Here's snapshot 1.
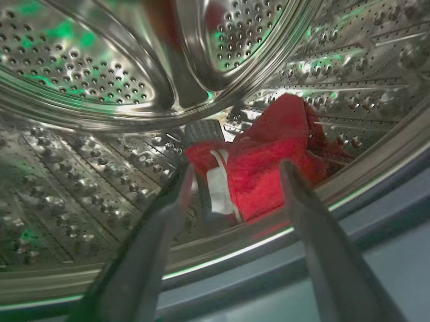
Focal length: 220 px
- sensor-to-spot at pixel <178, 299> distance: 16.7cm
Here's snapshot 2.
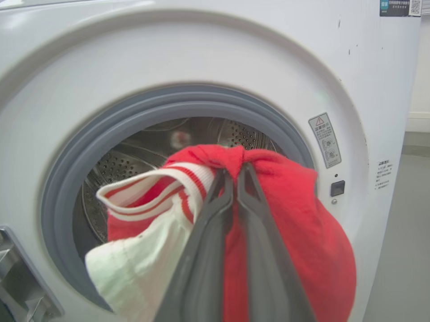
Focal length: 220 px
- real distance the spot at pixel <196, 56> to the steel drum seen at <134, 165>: 45.2cm
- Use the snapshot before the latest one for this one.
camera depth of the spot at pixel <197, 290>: 16.9cm
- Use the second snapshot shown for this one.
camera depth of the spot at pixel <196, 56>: 21.4cm
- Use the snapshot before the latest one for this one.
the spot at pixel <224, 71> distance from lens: 37.7cm
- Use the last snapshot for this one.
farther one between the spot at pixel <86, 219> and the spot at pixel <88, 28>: the spot at pixel <86, 219>
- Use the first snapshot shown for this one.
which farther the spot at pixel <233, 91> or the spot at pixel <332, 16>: the spot at pixel <233, 91>
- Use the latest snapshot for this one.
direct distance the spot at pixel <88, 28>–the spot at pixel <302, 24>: 19.0cm
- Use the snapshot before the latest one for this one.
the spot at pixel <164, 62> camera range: 34.0cm
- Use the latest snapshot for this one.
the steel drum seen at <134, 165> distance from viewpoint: 60.7cm
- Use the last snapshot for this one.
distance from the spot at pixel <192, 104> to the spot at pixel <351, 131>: 21.0cm
